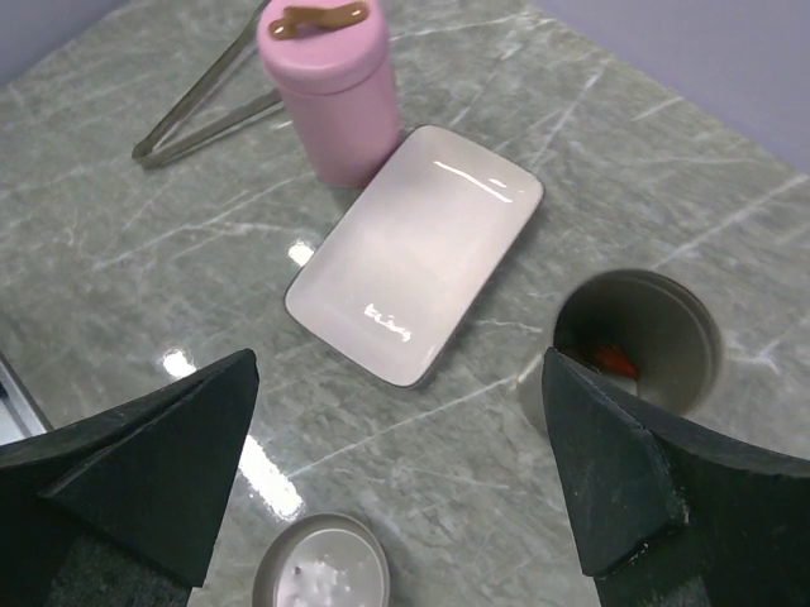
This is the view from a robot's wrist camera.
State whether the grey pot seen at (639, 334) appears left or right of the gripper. right
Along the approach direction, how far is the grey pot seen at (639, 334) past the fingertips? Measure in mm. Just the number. 150
